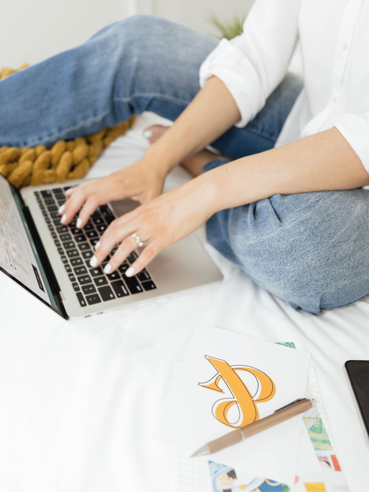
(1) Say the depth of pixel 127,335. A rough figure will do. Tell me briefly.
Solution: The depth is 681 mm.
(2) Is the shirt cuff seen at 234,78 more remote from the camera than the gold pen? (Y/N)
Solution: Y.
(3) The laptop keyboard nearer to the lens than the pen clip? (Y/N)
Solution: N.
